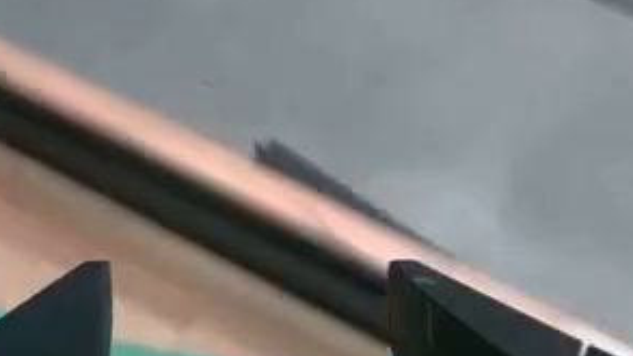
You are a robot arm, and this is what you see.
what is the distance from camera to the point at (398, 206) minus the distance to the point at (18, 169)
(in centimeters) 100.2cm
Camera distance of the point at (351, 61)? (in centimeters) 140.7cm
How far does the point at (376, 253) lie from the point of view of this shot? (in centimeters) 26.9cm
